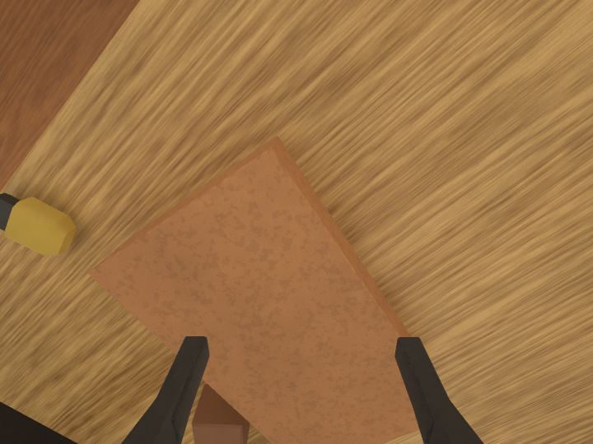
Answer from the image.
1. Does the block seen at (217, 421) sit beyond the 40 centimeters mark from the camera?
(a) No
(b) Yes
(a)
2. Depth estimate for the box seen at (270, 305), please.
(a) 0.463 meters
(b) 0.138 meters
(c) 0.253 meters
(b)
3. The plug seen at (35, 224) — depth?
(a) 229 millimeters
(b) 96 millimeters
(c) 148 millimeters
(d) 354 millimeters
(c)
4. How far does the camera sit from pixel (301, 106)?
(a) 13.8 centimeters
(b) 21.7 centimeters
(a)
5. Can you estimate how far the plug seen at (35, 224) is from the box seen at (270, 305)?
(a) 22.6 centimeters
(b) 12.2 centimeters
(b)
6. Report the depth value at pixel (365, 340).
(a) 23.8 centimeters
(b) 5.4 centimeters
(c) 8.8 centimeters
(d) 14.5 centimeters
(d)
